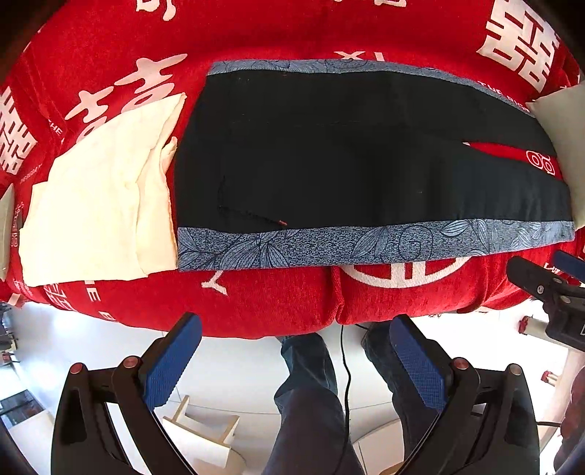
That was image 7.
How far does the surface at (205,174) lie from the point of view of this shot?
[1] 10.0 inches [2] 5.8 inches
1
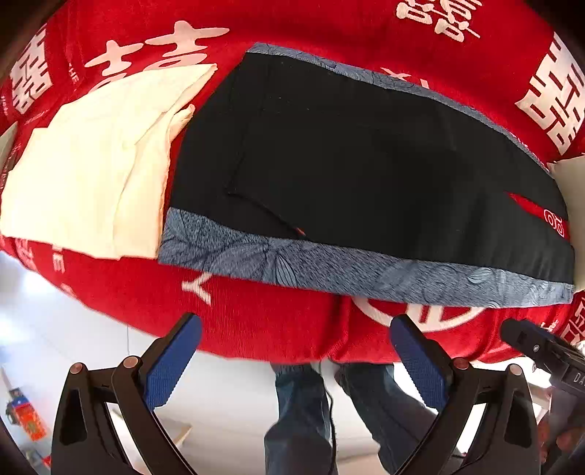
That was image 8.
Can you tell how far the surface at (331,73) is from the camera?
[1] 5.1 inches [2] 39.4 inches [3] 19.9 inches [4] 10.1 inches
4
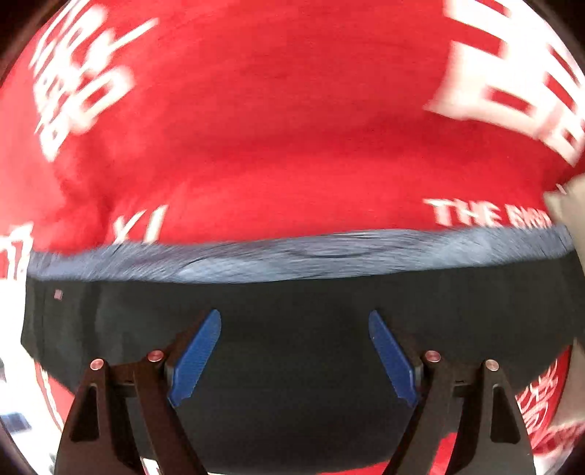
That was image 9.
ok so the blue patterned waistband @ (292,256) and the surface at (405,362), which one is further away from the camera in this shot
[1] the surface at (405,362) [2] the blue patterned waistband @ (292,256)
2
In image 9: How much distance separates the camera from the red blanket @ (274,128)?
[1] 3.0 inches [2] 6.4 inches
2
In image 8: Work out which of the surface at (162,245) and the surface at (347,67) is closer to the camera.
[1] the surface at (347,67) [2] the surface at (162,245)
2
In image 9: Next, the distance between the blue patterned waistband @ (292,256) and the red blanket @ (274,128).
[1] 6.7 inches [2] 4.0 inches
2
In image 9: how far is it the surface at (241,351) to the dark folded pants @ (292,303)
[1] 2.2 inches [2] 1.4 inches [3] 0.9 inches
1
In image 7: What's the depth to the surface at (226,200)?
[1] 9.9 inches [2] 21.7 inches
1
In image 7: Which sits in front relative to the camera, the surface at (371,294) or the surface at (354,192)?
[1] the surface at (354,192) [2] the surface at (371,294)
1
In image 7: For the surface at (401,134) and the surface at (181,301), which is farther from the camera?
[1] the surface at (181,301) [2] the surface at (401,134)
1
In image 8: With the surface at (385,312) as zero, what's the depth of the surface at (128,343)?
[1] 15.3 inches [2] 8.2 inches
1
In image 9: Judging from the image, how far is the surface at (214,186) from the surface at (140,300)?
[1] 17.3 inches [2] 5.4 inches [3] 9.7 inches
2
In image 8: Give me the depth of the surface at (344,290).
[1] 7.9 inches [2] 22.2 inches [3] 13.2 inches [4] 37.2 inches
1
